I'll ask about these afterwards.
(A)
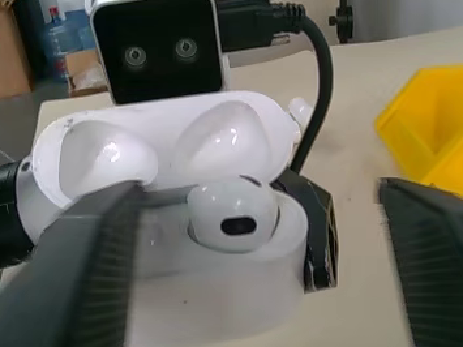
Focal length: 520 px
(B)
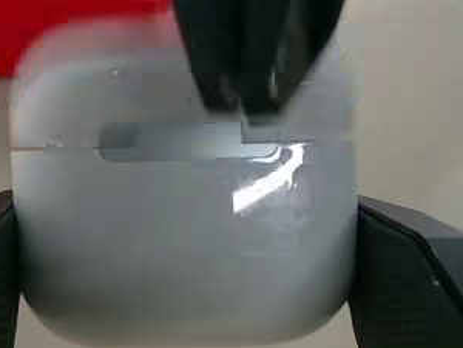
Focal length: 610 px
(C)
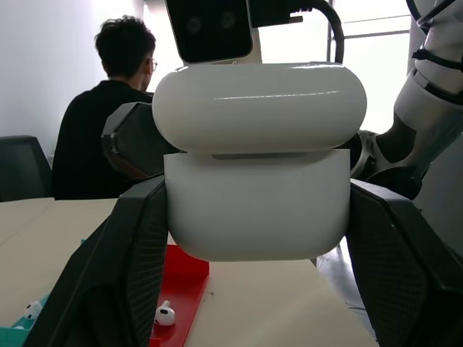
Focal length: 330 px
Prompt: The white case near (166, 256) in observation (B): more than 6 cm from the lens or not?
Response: yes

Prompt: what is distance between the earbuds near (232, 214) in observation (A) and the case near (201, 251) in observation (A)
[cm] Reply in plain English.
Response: roughly 1.1 cm

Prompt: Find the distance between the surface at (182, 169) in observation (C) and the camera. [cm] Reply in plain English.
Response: Around 8.8 cm.

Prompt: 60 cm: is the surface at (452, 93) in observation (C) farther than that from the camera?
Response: no

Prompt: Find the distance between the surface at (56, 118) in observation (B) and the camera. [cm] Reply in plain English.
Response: It's roughly 8.1 cm from the lens.

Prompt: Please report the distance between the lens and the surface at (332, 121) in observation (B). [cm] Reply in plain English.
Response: Maybe 8.5 cm.

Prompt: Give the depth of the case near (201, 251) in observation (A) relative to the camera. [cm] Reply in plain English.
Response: I'd say 11.3 cm.

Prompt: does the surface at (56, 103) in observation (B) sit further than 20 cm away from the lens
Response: no

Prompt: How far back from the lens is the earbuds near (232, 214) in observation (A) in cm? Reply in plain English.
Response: Estimated at 11.0 cm.

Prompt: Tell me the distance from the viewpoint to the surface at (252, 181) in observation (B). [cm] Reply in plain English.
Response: Its depth is about 8.6 cm.

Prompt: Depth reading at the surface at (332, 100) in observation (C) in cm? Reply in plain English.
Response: It's roughly 7.5 cm from the lens.

